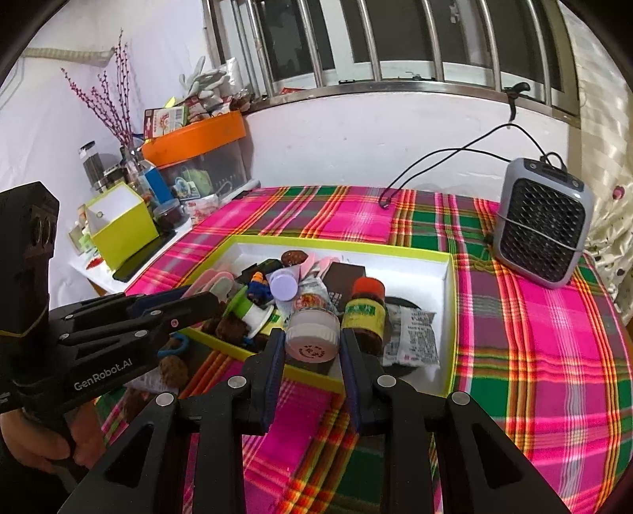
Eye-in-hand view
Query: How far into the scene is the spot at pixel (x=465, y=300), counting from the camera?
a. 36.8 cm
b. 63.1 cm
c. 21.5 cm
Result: c
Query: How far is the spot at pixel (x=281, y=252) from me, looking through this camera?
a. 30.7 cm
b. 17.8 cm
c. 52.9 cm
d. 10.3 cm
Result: a
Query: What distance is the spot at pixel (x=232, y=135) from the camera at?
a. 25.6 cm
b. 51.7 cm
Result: b
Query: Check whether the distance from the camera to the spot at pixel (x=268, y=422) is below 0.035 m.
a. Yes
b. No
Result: b
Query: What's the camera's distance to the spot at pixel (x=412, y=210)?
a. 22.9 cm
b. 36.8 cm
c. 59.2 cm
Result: b
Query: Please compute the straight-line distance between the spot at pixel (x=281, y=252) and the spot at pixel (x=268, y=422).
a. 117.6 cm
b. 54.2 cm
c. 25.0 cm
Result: c
